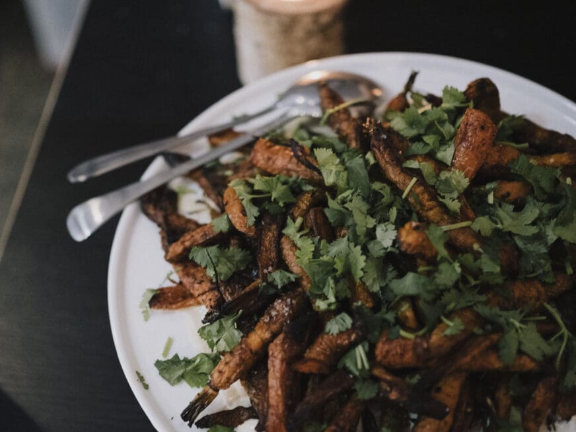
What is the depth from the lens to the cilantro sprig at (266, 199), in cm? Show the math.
Opposite edges: (246, 216), (314, 189)
Real size across the line of sight ≈ 3.9 cm
Apparent size = √((314 − 246)² + (216 − 189)²) = 73 px
Focal length ≈ 1000 px
Depth = focal length × real size / apparent size = 1000 × 3.9 / 73 = 53.4 cm
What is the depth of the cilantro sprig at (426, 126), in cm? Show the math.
Opposite edges: (383, 117), (462, 117)
Real size across the line of sight ≈ 4.2 cm
Apparent size = 462 − 383 = 79 px
Depth = focal length × real size / apparent size = 1000 × 4.2 / 79 = 53.2 cm
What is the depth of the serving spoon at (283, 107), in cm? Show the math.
Opposite edges: (66, 218), (371, 79)
Real size across the line of sight ≈ 19.7 cm
Apparent size = √((371 − 66)² + (218 − 79)²) = 335 px
Depth = focal length × real size / apparent size = 1000 × 19.7 / 335 = 58.8 cm
